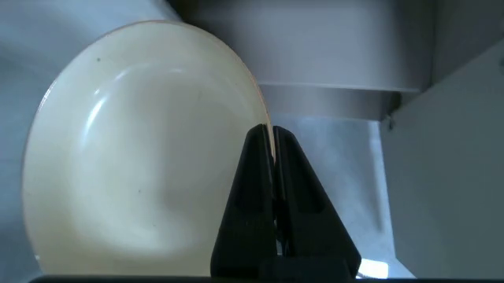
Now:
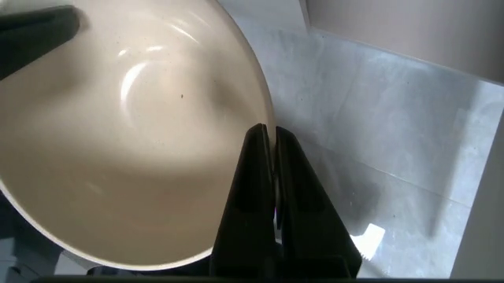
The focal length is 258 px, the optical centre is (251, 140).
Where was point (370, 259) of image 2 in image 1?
hidden
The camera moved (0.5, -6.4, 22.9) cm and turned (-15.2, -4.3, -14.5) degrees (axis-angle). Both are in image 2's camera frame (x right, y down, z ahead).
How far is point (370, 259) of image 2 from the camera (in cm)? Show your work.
In image 1: hidden, so can't triangulate
Depth ≈ 70.0 cm
